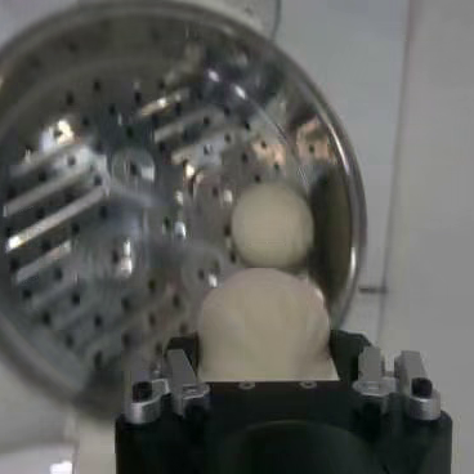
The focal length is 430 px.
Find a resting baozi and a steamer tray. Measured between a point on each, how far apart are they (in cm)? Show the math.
Resting baozi: at (273, 224), depth ≈ 35.8 cm
Steamer tray: at (92, 219), depth ≈ 33.3 cm
Gap in the image plane ≈ 14.3 cm
Depth gap = 35.8 − 33.3 = 2.5 cm
Straight-line distance = √(gap in the image plane² + depth gap²) = √(14.3² + 2.5²) = 14.5 cm
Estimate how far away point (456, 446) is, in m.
0.455
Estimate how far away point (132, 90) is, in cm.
35.8
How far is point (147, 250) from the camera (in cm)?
34.8
